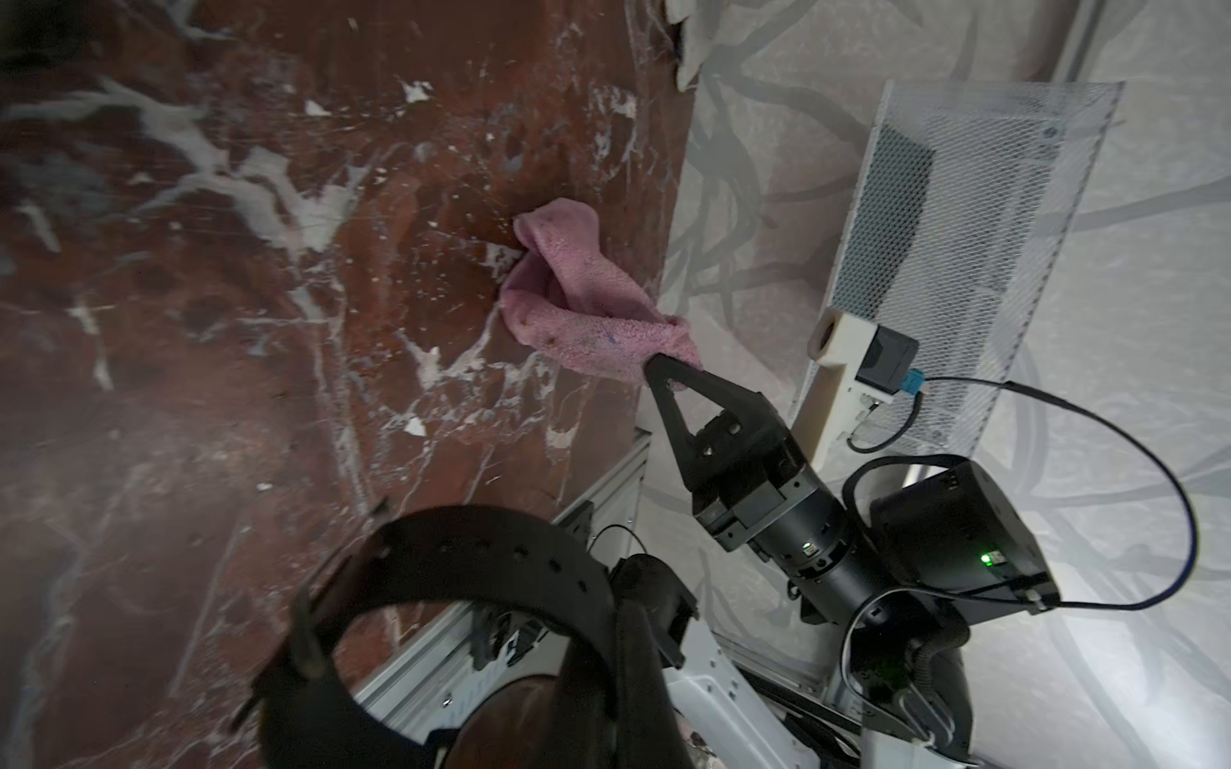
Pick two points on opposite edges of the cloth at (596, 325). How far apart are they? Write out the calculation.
Real size ≈ 12.9 cm
Endpoints: (513, 225), (644, 382)
Size in the image = √((644 - 513)² + (382 - 225)²) = 204 px
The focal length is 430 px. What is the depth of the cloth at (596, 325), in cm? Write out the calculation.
Depth = focal length × real size / size in the image = 430 × 12.9 / 204 = 27.2 cm
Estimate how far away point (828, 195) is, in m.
0.562
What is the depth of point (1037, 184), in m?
0.443
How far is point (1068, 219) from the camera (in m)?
0.381
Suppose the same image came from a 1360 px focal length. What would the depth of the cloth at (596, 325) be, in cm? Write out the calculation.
Depth = focal length × real size / size in the image = 1360 × 12.9 / 204 = 86.0 cm
